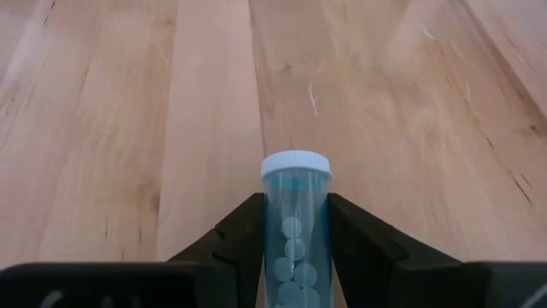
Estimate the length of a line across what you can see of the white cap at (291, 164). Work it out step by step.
Actual span ≈ 2.5 cm
Edge pixels: (261, 164), (329, 164)
Span in the image = 329 - 261 = 68 px
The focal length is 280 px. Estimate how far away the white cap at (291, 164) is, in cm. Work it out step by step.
Distance from the camera = focal length * actual span / span in the image = 280 * 2.5 / 68 = 10.3 cm
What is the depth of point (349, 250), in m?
0.081
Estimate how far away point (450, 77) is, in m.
0.146
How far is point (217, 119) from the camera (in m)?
0.136
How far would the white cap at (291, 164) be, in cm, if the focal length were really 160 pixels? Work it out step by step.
Distance from the camera = focal length * actual span / span in the image = 160 * 2.5 / 68 = 5.9 cm
